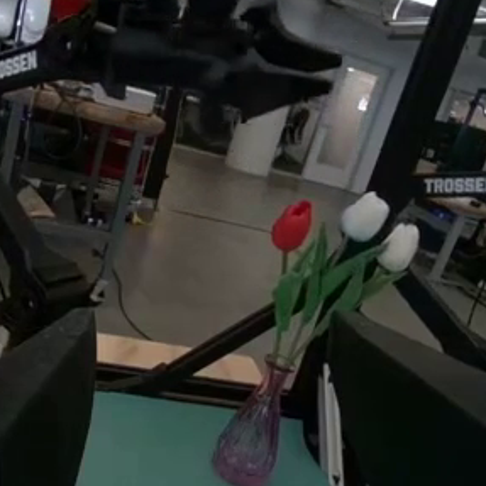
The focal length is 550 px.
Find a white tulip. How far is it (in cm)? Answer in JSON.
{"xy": [363, 219], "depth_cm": 51.9}
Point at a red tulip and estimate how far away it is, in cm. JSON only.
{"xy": [295, 220], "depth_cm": 49.0}
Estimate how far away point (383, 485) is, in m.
0.086
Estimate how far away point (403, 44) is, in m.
5.380
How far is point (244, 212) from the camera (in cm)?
519.6
